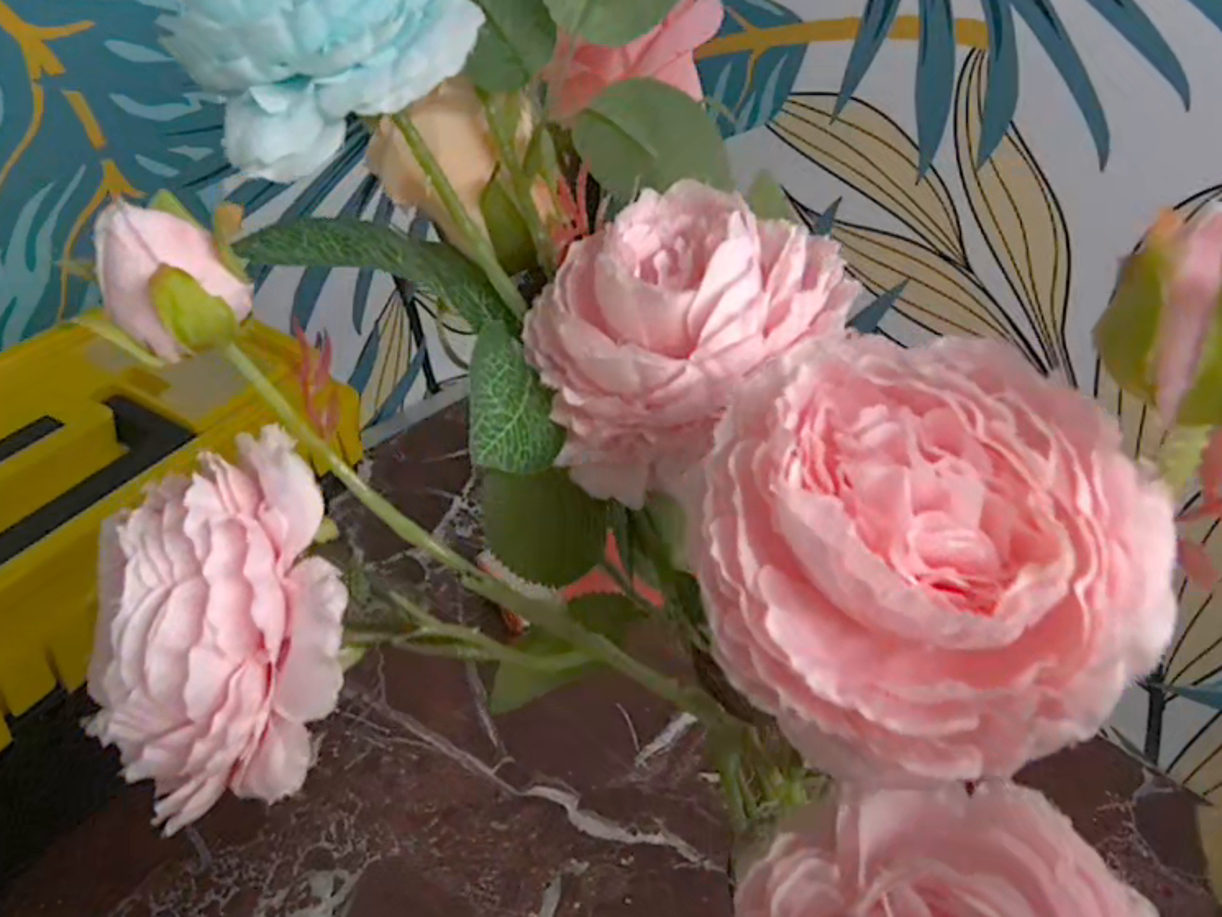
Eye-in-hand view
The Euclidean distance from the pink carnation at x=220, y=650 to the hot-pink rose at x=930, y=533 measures 127 millimeters.
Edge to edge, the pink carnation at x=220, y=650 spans 52 millimeters.
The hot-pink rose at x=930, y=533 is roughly 68 millimeters across.
